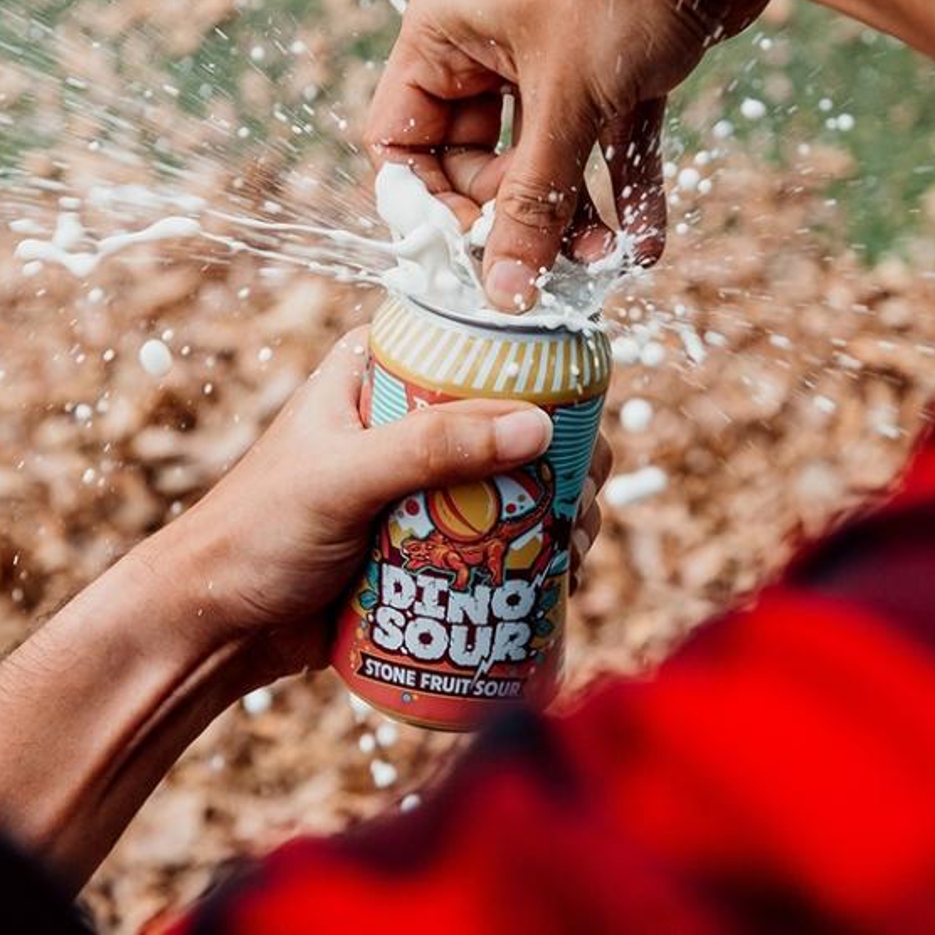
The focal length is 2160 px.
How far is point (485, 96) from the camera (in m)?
0.705
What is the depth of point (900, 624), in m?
0.366
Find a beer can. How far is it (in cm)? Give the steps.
Position in the image: (475, 537)
Opposite edges: (441, 728), (501, 315)
Size in pixels = √((501 − 441)² + (728 − 315)²) = 417 px
True size ≈ 11.6 cm
Distance from the camera = focal length × true size / size in pixels = 2160 × 11.6 / 417 = 60.1 cm
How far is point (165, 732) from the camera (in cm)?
66.3
